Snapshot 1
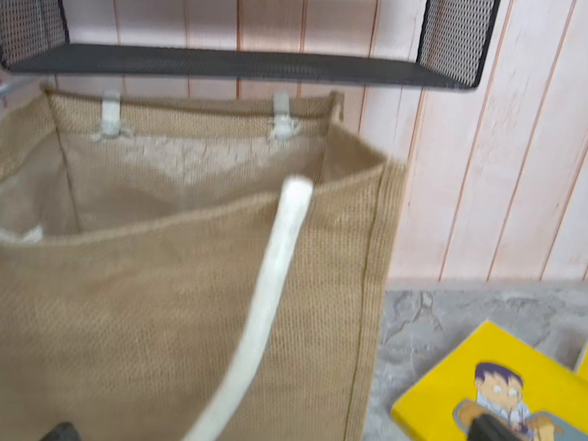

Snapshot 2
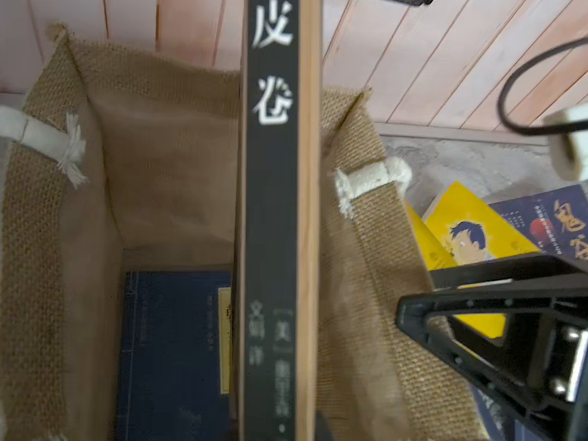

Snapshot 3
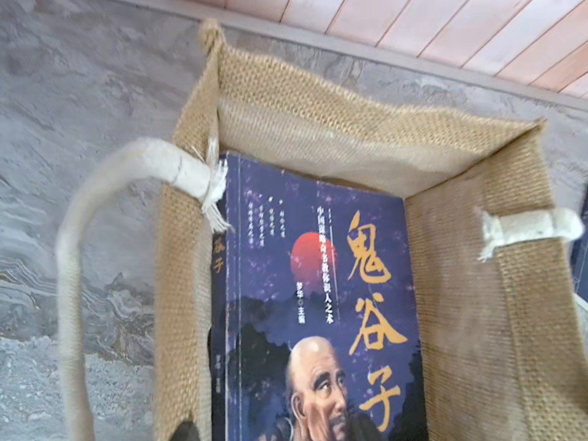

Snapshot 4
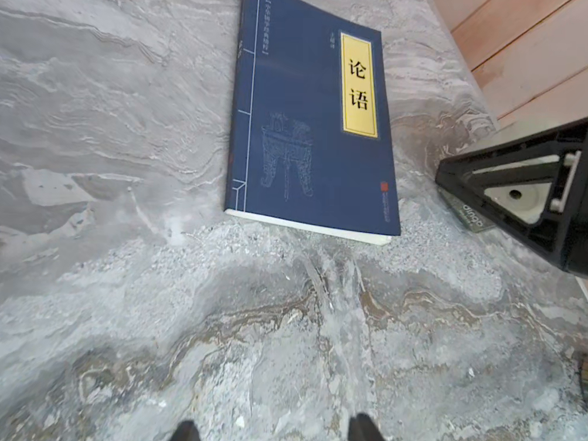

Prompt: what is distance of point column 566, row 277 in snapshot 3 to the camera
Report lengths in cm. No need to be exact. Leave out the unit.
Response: 21

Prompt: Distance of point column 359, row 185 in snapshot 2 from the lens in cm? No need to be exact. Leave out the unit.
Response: 21

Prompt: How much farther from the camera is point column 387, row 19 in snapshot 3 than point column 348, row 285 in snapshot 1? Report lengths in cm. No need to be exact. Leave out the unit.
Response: 29

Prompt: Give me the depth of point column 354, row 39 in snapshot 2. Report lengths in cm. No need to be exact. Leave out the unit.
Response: 46

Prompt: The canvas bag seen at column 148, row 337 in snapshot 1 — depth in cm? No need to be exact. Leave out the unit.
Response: 19

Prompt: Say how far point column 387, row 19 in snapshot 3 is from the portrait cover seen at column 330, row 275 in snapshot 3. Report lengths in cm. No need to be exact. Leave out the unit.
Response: 38

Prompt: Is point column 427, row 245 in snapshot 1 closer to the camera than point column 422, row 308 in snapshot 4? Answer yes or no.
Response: No

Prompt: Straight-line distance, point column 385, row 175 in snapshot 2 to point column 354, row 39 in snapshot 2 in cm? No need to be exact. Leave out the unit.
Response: 31

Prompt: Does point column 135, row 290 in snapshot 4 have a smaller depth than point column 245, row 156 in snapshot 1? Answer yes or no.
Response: Yes

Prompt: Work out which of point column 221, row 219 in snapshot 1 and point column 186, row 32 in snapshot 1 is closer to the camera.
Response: point column 221, row 219 in snapshot 1

